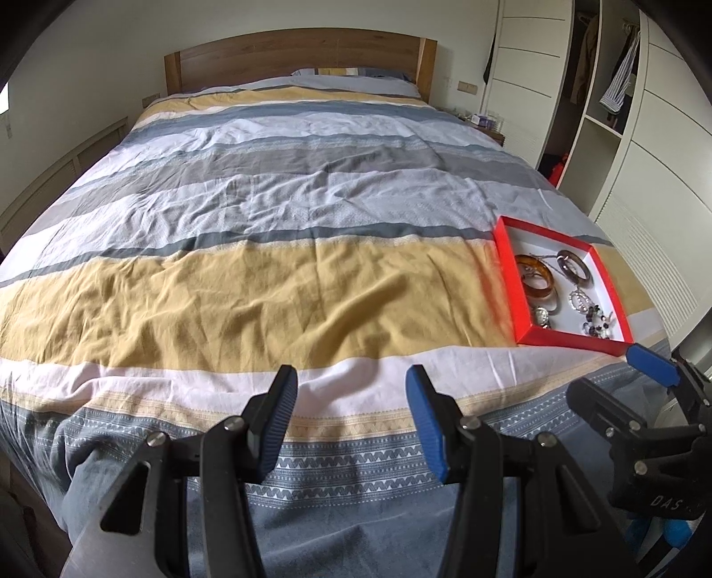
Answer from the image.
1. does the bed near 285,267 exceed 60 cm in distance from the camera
Nope.
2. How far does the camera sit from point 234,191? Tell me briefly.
Depth: 40.6 cm.
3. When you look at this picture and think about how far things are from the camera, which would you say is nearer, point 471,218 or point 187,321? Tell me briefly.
The closer one is point 187,321.
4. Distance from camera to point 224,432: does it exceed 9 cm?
Nope.
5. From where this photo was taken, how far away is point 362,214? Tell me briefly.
Point 362,214 sits about 37.5 cm away.
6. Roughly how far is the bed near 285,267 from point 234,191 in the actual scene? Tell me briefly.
My estimate is 21.5 cm.
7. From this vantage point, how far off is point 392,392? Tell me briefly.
About 21.5 cm.
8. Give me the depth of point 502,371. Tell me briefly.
Point 502,371 sits about 22.4 cm away.
